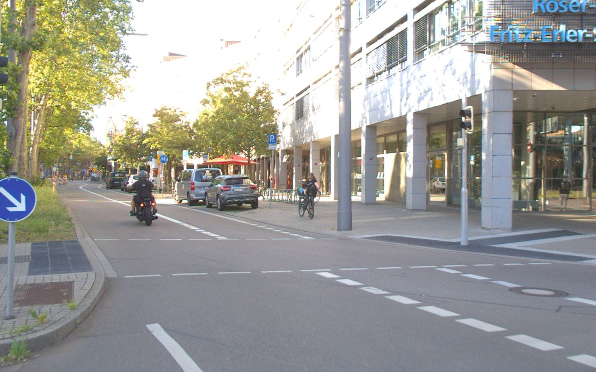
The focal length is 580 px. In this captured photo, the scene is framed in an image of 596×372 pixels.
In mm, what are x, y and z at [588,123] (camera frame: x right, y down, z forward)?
(10969, -2234, 21486)

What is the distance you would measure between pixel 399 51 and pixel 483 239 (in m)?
12.5

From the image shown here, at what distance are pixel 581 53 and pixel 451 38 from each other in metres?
4.23

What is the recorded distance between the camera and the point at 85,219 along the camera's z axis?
51.3 feet

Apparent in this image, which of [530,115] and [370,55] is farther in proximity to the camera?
[370,55]

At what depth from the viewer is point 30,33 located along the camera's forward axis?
15.3 meters

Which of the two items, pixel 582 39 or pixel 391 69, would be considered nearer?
pixel 582 39

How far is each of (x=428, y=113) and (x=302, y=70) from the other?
1818cm

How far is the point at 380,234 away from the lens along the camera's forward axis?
1395cm

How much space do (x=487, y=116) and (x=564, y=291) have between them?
1071 cm

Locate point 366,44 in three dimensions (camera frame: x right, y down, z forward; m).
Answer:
(3.34, -6.58, 28.04)

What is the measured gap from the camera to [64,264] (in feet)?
25.9

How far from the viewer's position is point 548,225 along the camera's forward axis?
50.9 feet

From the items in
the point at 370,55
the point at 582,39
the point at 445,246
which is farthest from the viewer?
the point at 370,55

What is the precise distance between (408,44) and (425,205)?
6.28 m

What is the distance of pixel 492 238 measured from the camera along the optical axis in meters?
13.2

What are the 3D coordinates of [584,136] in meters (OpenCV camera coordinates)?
(10.72, -1.76, 21.35)

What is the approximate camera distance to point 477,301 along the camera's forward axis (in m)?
6.17

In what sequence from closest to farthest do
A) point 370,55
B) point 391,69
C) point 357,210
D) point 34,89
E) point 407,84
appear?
point 357,210 → point 407,84 → point 391,69 → point 370,55 → point 34,89

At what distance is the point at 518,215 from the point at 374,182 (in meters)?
17.6

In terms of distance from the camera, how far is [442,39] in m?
20.2

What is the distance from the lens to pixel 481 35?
15726 millimetres
